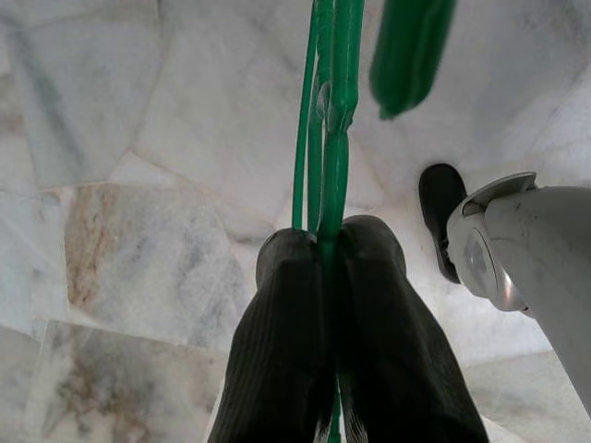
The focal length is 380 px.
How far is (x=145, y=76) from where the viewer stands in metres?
0.69

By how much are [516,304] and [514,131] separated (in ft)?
1.28

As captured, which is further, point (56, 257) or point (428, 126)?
point (56, 257)

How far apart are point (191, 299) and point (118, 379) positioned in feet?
0.93

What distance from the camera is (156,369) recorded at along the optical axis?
2.633 feet

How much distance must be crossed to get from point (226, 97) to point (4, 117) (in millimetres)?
501

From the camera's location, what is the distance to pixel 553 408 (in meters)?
0.64

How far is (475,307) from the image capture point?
0.63m

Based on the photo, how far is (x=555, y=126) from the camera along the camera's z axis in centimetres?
56.6

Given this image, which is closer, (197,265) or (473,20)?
(473,20)

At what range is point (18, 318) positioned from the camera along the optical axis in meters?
0.86

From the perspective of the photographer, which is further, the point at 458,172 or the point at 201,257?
the point at 201,257

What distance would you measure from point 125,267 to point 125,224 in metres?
0.09

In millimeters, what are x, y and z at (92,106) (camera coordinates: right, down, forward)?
(-404, -225, 725)

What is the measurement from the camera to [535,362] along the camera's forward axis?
0.63 m

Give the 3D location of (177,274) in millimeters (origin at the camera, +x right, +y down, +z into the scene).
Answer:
(-245, 104, 747)

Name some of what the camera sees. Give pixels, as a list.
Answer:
- thin green hanger (331, 119)

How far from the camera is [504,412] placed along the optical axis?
0.65 m
